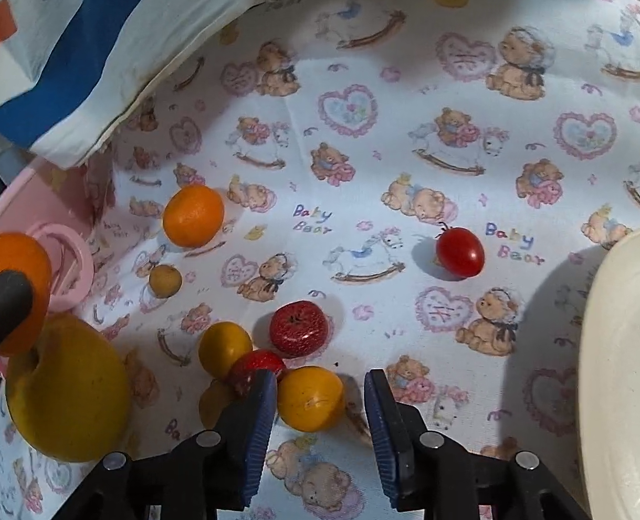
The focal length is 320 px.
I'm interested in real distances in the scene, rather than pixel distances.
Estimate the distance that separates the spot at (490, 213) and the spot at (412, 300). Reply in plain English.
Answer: The spot at (490, 213) and the spot at (412, 300) are 7.6 cm apart.
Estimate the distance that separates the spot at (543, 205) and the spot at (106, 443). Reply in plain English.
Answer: The spot at (543, 205) and the spot at (106, 443) are 28.6 cm apart.
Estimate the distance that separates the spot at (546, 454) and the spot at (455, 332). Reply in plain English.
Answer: The spot at (546, 454) and the spot at (455, 332) are 7.1 cm apart.
